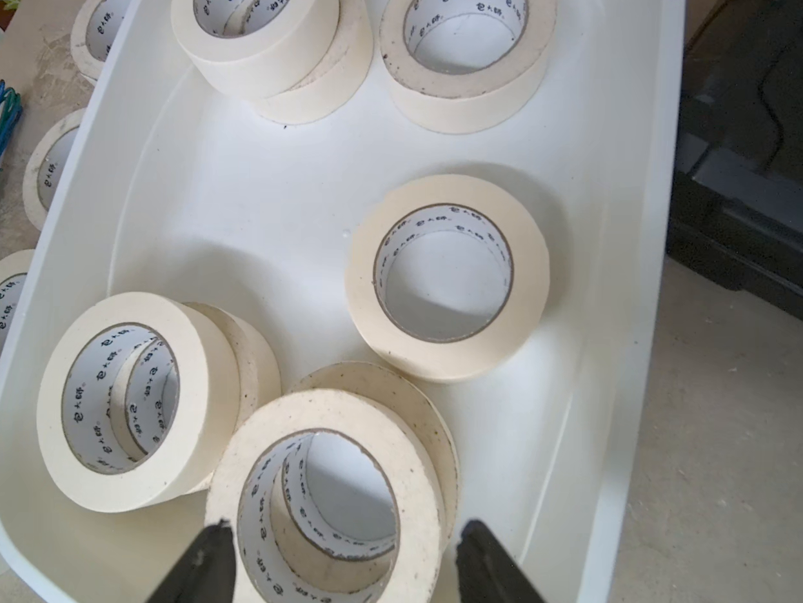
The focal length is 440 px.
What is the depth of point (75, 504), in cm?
26.7
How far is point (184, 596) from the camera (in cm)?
7.3
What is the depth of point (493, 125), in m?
0.31
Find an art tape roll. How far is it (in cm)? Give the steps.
Position in the image: (456, 97)
Edge pixels: (381, 22), (548, 54)
Apparent size = √((548 − 381)² + (54 − 22)²) = 170 px
Actual size ≈ 11.3 cm
Depth = focal length × actual size / apparent size = 440 × 11.3 / 170 = 29.2 cm
